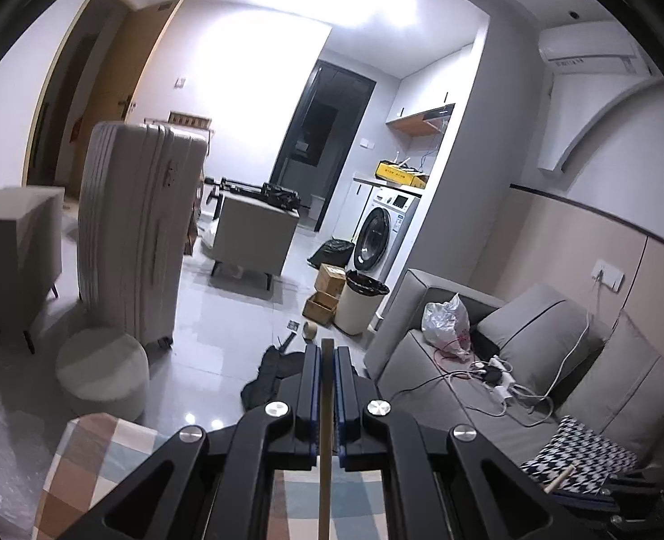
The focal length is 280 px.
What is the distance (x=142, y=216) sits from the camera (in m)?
0.58

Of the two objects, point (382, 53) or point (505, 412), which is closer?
point (505, 412)

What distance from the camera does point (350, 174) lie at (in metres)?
3.15

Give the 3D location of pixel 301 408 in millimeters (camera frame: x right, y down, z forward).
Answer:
(-9, 42, 76)

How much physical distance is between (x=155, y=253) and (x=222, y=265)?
1.05 meters

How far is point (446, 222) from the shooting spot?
1504 millimetres

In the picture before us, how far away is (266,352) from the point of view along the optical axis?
1.05m

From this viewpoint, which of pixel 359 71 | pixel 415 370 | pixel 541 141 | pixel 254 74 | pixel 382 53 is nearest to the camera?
pixel 415 370

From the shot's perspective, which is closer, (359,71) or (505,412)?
(505,412)

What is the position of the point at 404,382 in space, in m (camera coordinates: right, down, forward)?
(0.257, 0.394, 0.897)

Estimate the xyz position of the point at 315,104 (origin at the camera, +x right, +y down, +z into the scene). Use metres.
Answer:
(-0.190, -2.014, 2.933)

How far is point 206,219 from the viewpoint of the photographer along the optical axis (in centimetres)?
218.2

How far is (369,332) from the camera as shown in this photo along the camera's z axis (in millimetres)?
1563

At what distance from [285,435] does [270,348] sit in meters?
1.06

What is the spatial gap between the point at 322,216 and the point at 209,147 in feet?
5.32

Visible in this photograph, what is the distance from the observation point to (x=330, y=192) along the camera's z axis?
3228 millimetres

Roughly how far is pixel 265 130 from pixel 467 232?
1920mm

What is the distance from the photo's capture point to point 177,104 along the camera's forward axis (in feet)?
6.33

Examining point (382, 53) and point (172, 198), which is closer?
point (172, 198)

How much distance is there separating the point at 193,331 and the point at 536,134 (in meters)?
2.26

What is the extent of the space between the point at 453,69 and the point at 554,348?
2199 millimetres

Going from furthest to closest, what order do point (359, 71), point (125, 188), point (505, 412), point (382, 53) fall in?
point (359, 71)
point (382, 53)
point (505, 412)
point (125, 188)

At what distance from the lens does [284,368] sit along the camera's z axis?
0.93 meters
